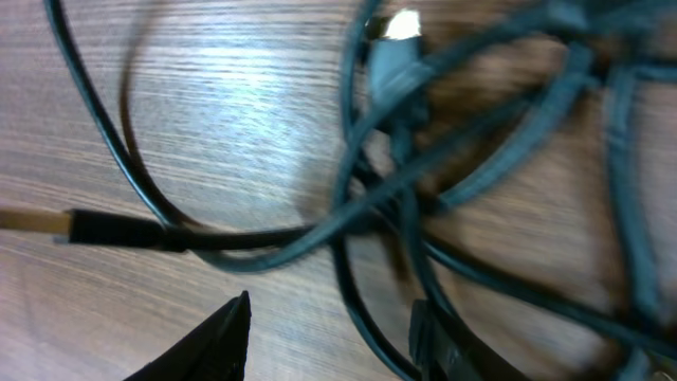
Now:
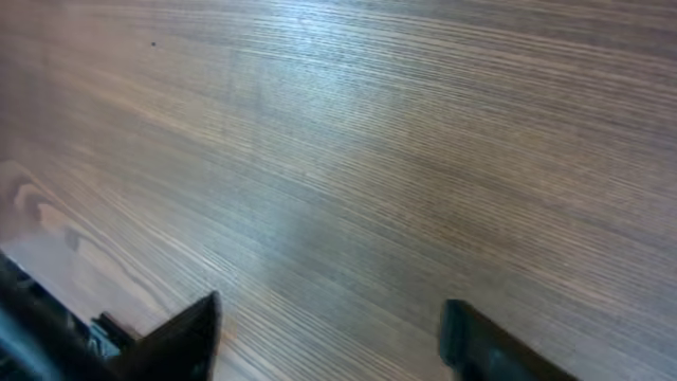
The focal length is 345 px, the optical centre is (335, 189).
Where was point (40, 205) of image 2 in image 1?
out of view
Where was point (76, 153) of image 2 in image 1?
out of view
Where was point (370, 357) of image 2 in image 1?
out of view
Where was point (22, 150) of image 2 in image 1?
out of view
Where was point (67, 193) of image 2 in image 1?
out of view
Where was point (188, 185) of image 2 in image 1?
out of view
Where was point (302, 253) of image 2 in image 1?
out of view
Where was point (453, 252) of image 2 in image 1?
out of view
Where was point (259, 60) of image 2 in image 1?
[16, 264]
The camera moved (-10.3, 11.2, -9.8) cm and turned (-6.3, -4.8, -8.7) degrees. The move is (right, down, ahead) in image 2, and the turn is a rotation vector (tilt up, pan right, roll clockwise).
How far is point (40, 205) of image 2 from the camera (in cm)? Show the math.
Match in image 1: out of view, so can't triangulate
Estimated depth: about 59.1 cm
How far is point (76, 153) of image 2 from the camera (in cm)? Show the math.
Match in image 1: out of view, so can't triangulate
Estimated depth: about 50.0 cm
